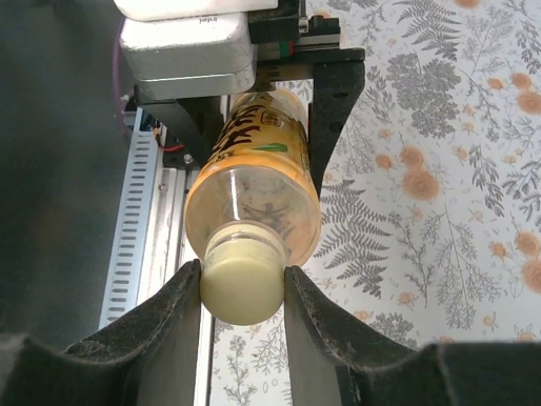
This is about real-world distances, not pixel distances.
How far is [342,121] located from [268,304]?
4.53 inches

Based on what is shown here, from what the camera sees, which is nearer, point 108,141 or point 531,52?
point 108,141

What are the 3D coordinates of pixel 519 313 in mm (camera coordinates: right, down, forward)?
(282, 126, 476)

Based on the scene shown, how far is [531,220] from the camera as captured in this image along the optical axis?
52.9 centimetres

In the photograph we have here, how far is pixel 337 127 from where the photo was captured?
22.2 cm

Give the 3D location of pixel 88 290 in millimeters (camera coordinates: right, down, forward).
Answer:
(-216, 105, 477)

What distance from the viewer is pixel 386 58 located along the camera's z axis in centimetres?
64.5

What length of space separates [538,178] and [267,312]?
0.547m

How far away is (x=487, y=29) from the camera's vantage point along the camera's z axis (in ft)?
2.213

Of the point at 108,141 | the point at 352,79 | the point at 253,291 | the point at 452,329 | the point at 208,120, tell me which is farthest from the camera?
the point at 108,141

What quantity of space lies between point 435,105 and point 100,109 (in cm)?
48.2

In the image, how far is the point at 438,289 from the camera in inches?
19.17

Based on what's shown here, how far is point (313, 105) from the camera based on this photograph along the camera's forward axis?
204mm

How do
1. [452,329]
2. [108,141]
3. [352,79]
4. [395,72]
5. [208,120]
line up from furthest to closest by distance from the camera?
1. [395,72]
2. [108,141]
3. [452,329]
4. [208,120]
5. [352,79]

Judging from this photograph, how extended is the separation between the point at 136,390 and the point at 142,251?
0.465 m

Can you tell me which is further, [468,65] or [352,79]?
[468,65]

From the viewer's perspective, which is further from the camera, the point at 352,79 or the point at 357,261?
the point at 357,261

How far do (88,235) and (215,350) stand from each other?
0.709 feet

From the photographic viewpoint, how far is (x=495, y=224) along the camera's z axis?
0.525m

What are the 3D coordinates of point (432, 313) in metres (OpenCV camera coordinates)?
(0.183, 0.127, 0.474)

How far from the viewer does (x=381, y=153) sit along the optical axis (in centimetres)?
57.0

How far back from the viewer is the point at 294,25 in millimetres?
132

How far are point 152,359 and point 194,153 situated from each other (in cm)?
18.7
